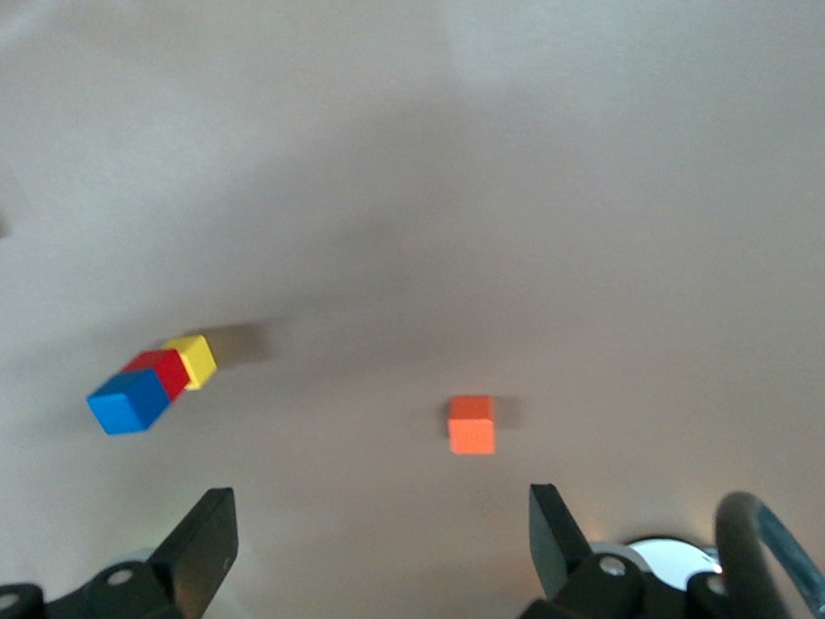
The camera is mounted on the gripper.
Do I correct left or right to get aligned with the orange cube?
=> I'm going with right.
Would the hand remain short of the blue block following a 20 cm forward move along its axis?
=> yes
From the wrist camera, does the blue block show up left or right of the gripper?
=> From what I can see, left.
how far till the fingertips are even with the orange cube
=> Roughly 42.2 cm.
